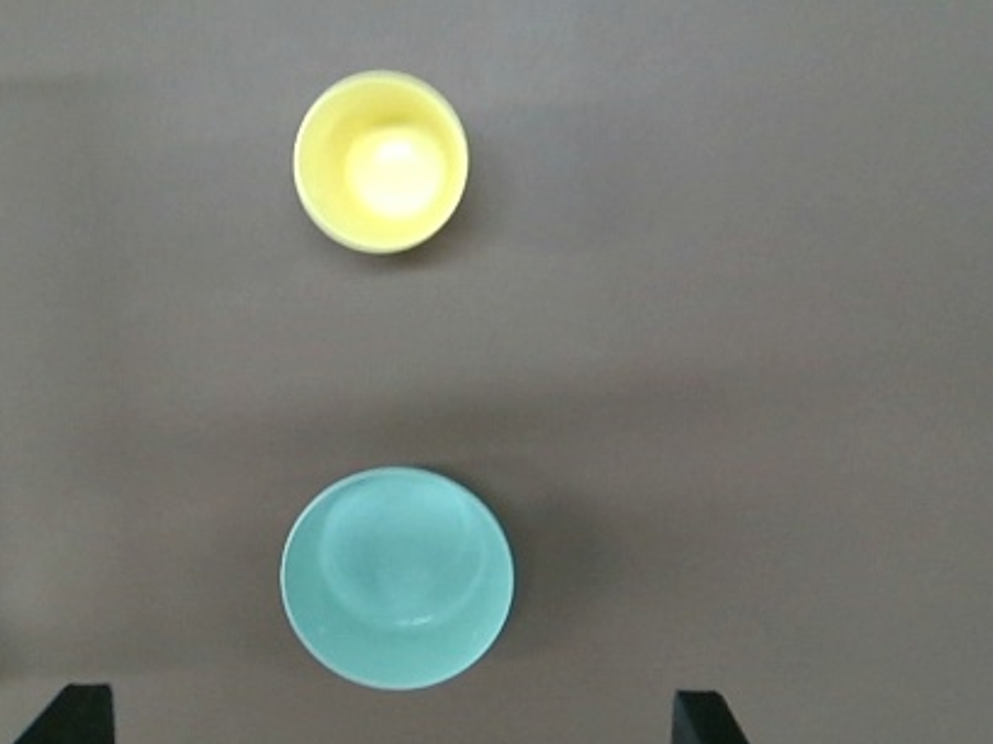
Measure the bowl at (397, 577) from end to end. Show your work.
True size ~ 12.4 cm
Edge pixels: (281, 578), (514, 578)
Size in the image = 514 - 281 = 233 px
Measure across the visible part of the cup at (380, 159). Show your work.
True size ~ 8.6 cm
Edge pixels: (380, 71), (380, 254)
Size in the image = 254 - 71 = 183 px
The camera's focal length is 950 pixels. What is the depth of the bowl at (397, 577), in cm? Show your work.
Depth = focal length * true size / size in the image = 950 * 12.4 / 233 = 50.6 cm
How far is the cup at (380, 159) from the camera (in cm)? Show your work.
Depth = focal length * true size / size in the image = 950 * 8.6 / 183 = 44.6 cm
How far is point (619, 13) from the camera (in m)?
0.48
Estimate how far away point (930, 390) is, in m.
0.51
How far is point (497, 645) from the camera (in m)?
0.54
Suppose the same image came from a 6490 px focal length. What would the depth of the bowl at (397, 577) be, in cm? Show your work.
Depth = focal length * true size / size in the image = 6490 * 12.4 / 233 = 345.4 cm
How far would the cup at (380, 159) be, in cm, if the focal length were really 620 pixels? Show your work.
Depth = focal length * true size / size in the image = 620 * 8.6 / 183 = 29.1 cm
